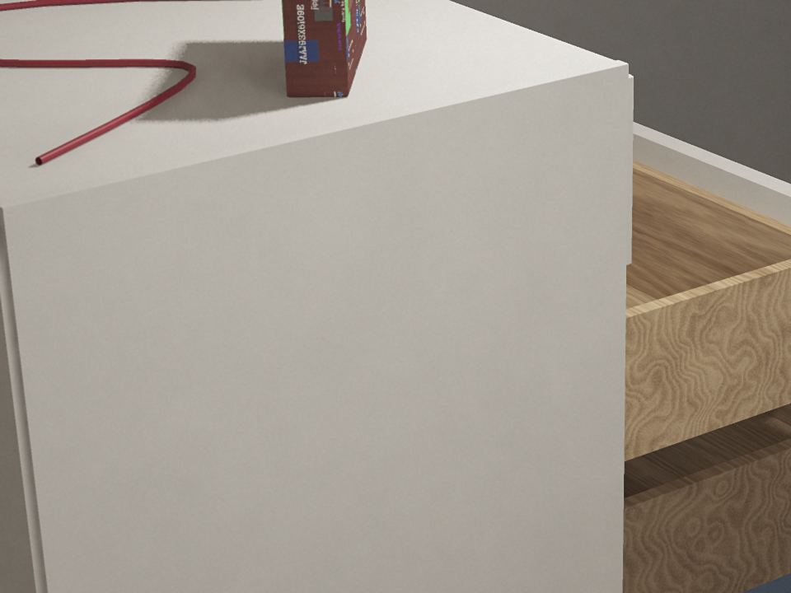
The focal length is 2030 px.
Q1. Where along the depth axis is the spot at (x=40, y=576), counting from the camera?
A1. 79.9 cm

Q2. Along the viewing direction, how far away is the spot at (x=779, y=562)?
A2. 105.3 cm

Q3. How far is the spot at (x=769, y=590) beyond the spot at (x=674, y=303) as seen from the camera?
A3. 48.5 cm

Q4. How distant is the spot at (x=769, y=590) from the spot at (x=236, y=380)?
A4. 72.5 cm

Q5. Depth estimate for the spot at (x=765, y=409), please.
A5. 101.0 cm

